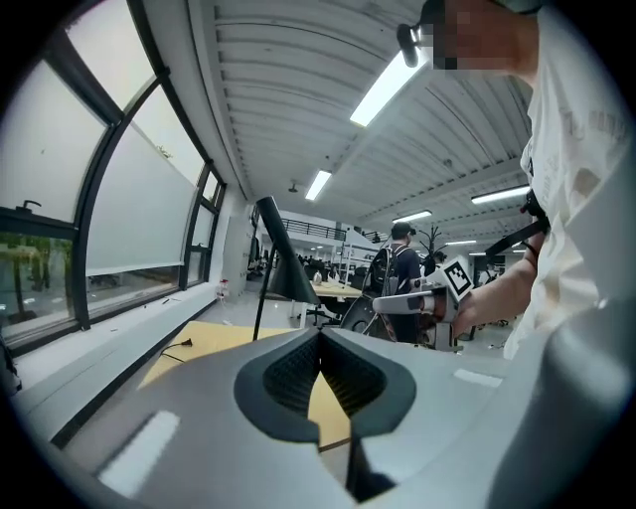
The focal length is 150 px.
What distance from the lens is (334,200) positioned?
156.38 inches

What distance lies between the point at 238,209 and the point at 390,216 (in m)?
4.076

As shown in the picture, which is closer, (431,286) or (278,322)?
(431,286)

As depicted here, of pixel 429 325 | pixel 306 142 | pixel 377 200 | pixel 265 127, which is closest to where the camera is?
pixel 429 325

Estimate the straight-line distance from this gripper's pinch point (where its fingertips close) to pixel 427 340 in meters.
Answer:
0.225

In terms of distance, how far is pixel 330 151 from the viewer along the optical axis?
6.961 ft

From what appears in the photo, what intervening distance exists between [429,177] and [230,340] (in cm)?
339.2

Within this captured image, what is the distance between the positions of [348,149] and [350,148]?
72 mm

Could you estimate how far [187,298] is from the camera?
5.350 ft

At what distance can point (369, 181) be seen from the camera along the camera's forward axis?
2.779 metres

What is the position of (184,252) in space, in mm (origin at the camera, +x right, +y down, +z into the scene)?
(-2038, -32, 1856)

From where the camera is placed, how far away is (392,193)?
304.5 centimetres

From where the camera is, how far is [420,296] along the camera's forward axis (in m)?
0.205

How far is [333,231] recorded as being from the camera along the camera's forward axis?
5478 millimetres

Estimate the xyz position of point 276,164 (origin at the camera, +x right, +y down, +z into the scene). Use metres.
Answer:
(-0.783, -1.750, 2.611)

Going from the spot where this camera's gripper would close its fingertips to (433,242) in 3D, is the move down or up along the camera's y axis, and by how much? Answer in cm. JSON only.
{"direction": "up", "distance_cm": 20.3}

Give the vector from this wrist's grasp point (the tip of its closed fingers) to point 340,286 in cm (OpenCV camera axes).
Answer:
(39.5, 51.1, 240.8)

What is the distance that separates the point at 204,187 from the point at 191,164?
447 mm

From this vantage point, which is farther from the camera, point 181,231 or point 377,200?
point 377,200

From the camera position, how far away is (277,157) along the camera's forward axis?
239.1cm

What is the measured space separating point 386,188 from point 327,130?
183.1 centimetres

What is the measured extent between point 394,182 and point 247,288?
15.139 feet

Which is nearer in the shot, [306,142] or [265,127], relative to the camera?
[265,127]

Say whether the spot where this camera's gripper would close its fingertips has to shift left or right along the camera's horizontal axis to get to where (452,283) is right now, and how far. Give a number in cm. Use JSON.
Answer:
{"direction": "right", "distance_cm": 22.1}

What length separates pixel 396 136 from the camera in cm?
154.0

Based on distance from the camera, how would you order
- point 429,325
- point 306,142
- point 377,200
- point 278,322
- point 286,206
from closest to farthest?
point 429,325 → point 306,142 → point 278,322 → point 377,200 → point 286,206

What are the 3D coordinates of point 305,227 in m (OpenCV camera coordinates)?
(-0.406, -0.963, 5.266)
